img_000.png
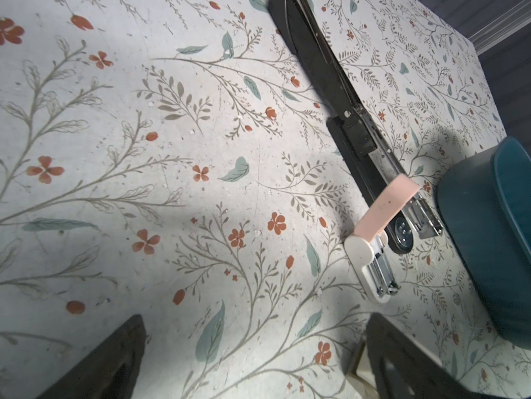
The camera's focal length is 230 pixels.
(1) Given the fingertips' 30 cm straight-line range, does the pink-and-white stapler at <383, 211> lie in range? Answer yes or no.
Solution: yes
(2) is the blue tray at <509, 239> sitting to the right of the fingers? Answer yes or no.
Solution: yes
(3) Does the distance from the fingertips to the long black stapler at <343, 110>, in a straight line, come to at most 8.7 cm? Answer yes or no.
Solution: no
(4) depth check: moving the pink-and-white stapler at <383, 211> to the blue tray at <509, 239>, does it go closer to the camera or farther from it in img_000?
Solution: farther
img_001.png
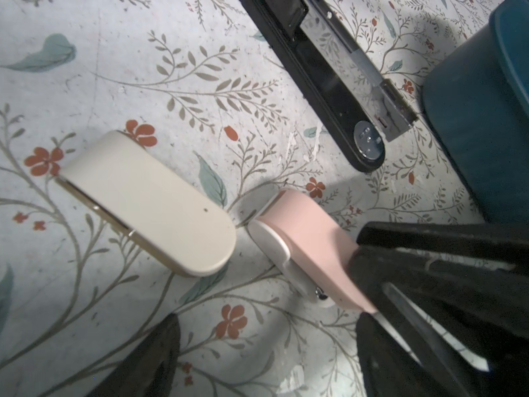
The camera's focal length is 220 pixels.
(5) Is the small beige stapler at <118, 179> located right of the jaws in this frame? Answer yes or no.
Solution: no
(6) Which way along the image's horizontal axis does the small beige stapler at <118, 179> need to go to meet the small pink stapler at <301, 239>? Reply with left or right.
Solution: right
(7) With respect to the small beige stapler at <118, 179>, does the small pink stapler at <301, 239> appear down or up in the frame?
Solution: down
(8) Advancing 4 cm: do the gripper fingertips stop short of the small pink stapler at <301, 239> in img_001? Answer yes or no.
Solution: no
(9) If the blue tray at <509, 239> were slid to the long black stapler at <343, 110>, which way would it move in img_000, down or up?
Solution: up
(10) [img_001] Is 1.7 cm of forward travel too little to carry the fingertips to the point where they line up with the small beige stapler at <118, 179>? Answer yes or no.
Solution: no
